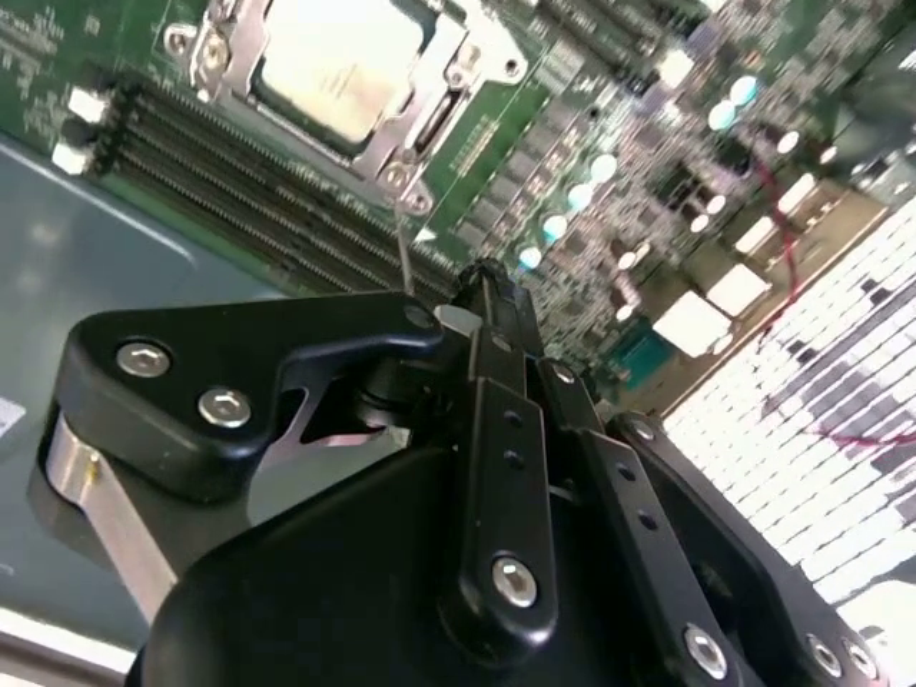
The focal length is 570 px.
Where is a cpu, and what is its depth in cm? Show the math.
Pixel: (347, 65)
Endpoints: (264, 49), (411, 88)
Size in the image = sqrt((411 - 264)^2 + (88 - 49)^2) = 152 px
Physical size ≈ 4.8 cm
Distance = focal length * physical size / size in the image = 570 * 4.8 / 152 = 18.0 cm
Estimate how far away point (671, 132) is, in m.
0.197
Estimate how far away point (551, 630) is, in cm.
6.2
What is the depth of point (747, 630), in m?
0.088
